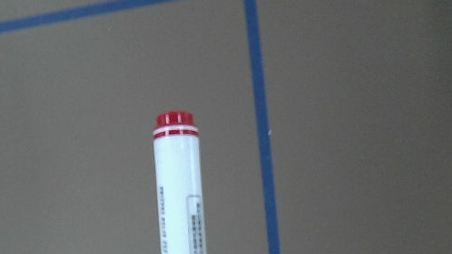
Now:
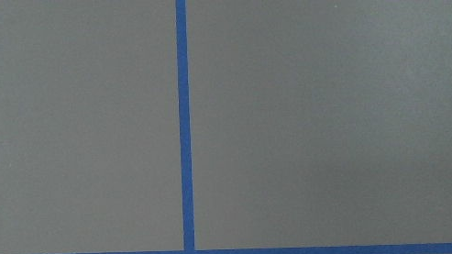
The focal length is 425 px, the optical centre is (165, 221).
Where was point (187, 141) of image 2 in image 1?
out of view
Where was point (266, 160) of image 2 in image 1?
out of view
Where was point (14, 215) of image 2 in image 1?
out of view
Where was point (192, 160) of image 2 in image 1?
out of view
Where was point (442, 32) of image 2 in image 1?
out of view
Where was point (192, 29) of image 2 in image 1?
out of view
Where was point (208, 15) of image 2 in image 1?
out of view
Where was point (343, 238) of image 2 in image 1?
out of view
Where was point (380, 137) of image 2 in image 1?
out of view
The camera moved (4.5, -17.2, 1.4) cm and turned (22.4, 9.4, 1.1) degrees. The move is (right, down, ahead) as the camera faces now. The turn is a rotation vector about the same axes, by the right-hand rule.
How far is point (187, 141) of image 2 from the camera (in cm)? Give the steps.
In image 1: out of view, so can't triangulate
Depth by eye ≈ 40.8 cm
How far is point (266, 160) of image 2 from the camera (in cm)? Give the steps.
In image 1: out of view, so can't triangulate
Depth by eye ≈ 40.4 cm
